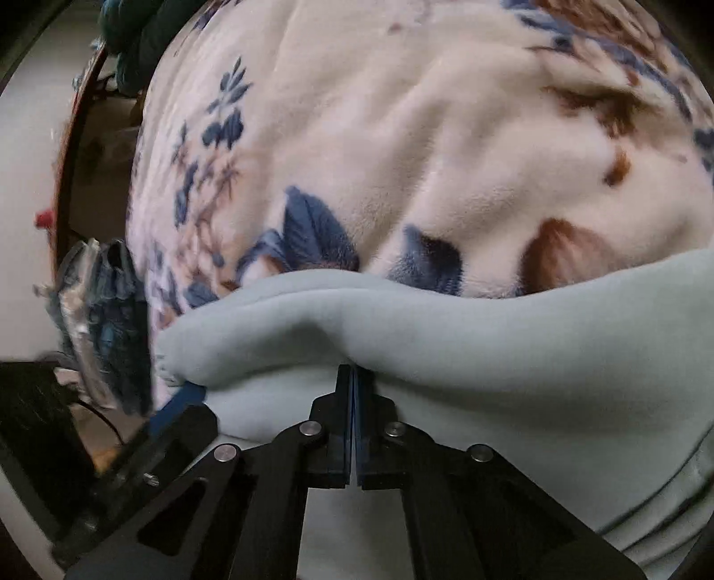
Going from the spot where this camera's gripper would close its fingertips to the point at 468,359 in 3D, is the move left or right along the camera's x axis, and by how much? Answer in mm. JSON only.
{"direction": "right", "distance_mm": 34}

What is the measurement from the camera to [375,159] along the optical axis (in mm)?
114

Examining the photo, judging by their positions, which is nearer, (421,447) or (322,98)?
(421,447)

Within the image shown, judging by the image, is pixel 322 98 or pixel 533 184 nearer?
pixel 533 184

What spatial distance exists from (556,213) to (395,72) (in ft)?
0.336

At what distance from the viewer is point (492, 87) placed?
81 mm

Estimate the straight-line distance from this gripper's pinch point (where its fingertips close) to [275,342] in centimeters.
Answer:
4.2

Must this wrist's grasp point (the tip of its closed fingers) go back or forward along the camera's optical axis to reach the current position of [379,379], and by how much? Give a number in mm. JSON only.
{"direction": "back", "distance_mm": 25}

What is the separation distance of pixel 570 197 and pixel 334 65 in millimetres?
143

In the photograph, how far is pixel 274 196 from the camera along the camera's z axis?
0.486 ft

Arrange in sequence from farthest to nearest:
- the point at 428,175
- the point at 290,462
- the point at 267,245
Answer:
the point at 267,245 > the point at 428,175 > the point at 290,462

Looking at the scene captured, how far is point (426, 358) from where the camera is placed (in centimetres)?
8.6

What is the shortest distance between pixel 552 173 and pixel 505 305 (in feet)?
0.191

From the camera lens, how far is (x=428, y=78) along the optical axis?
0.311 feet

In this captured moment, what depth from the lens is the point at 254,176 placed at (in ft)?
0.510

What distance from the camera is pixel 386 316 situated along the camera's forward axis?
93 millimetres

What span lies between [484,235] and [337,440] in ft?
0.293

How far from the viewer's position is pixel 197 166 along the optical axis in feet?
0.634

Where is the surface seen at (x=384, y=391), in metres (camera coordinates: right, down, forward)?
(0.012, 0.034, 0.101)

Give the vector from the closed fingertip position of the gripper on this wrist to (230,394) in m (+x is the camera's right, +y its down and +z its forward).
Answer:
(-0.071, 0.016, 0.010)

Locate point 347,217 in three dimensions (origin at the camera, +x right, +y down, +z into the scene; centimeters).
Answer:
(-0.3, -3.9, 12.5)

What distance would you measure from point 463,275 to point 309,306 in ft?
0.202

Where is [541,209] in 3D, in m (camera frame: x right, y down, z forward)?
(0.071, -0.035, 0.082)

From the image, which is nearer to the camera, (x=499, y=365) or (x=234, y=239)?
(x=499, y=365)

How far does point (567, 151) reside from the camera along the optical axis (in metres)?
0.072

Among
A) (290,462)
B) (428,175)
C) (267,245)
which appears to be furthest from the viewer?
(267,245)

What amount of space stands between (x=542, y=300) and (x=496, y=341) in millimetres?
21
